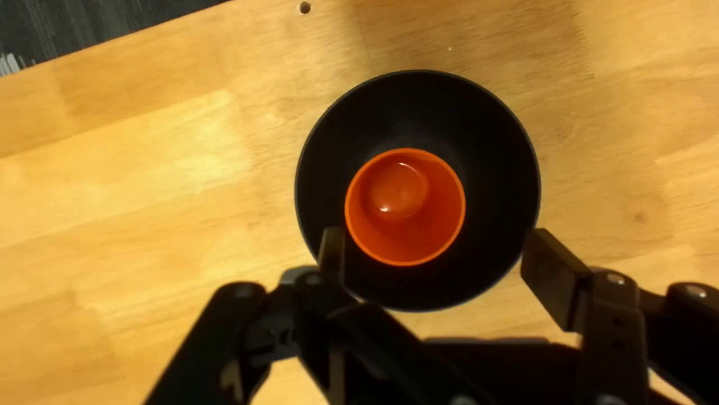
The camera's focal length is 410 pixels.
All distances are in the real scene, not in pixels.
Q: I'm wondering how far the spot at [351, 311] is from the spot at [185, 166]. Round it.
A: My estimate is 32 centimeters.
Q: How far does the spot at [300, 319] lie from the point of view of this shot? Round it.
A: Close to 11 centimeters.
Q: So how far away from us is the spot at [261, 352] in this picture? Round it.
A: I'd say 11 centimeters.
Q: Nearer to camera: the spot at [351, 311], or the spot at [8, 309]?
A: The spot at [351, 311] is nearer the lens.
